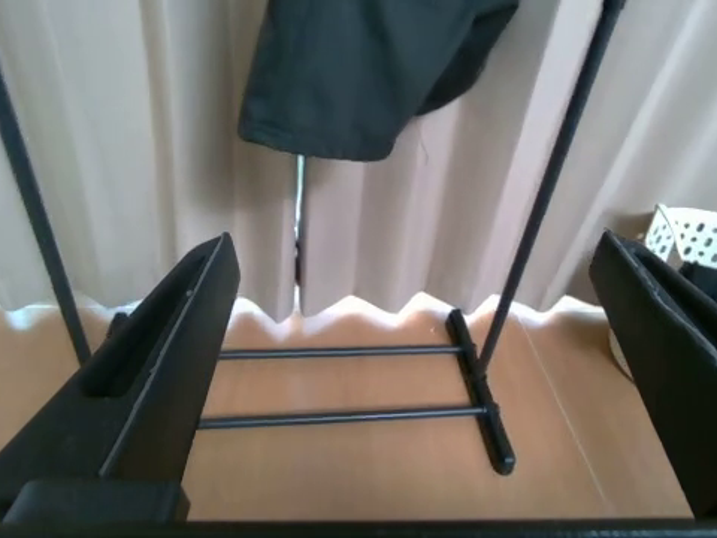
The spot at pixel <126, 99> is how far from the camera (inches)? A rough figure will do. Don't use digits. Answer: Thirty-three inches.
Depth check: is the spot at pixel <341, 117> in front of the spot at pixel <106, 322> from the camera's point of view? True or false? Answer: True.
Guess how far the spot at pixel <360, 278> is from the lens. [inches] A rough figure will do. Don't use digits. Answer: Forty-five inches.
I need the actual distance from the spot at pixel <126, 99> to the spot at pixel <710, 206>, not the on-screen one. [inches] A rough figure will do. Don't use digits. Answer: Forty-nine inches.
